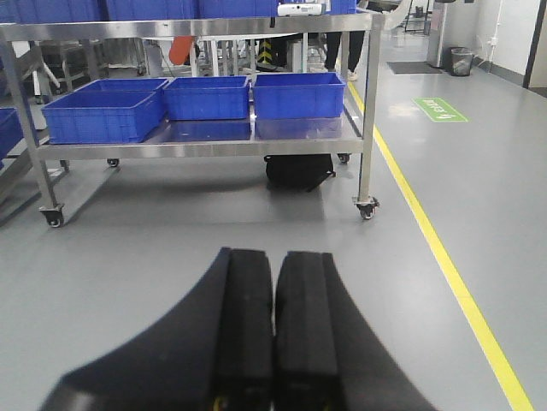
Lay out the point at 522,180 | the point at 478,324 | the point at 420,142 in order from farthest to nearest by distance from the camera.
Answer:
the point at 420,142, the point at 522,180, the point at 478,324

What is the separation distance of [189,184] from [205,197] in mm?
190

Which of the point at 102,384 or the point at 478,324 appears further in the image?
the point at 478,324

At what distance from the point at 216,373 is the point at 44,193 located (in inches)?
79.76

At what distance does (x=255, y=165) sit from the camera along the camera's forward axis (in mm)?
2486

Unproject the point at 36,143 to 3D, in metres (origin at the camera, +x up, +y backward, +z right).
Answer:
(0.178, -1.760, -0.966)

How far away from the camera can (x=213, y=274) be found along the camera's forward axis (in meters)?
0.10

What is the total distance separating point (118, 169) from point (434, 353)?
6.359ft

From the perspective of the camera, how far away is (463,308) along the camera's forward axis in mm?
1400

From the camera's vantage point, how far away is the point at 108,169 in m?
2.48

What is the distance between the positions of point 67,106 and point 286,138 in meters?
1.04

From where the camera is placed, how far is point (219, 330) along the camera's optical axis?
0.08 meters

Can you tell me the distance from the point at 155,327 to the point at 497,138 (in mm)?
3181

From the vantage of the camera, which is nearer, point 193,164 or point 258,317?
point 258,317

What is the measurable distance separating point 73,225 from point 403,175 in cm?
170.9

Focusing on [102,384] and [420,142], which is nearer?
[102,384]

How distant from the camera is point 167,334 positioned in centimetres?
8.0

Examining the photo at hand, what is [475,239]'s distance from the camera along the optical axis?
1.77m

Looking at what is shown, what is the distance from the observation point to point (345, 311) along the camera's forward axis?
3.64 inches

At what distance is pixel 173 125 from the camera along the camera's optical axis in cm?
202.6

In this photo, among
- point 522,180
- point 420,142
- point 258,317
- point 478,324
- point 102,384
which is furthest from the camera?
point 420,142

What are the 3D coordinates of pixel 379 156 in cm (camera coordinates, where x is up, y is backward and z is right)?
(18.4, -258.8, 68.8)

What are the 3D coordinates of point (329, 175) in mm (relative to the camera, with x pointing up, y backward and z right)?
(56, -2291, 337)
